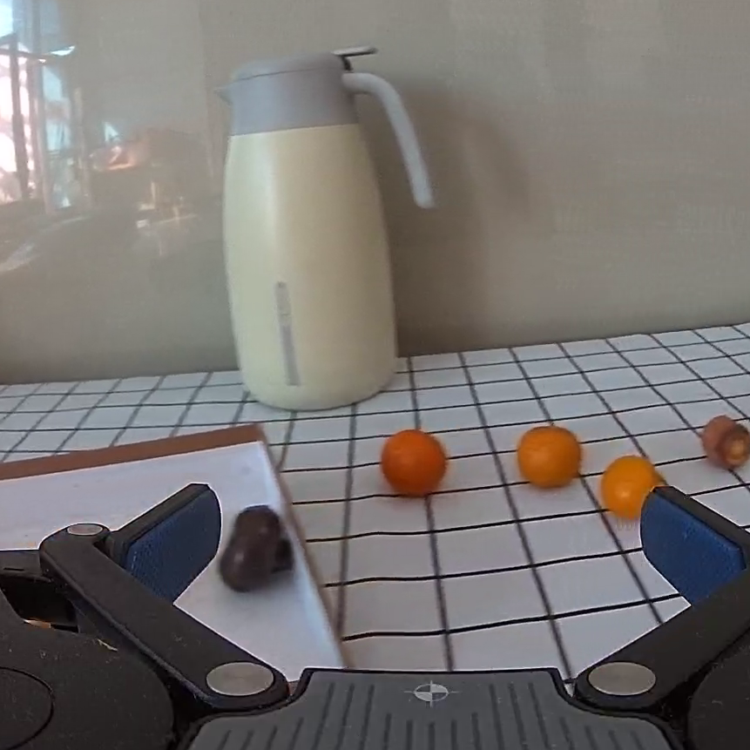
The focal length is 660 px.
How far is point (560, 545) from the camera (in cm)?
32.7
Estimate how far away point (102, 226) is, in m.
0.598
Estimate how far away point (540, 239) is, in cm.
63.0
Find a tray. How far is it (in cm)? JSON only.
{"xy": [8, 504], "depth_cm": 33.2}
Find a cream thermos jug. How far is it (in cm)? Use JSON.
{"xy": [303, 218], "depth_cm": 47.1}
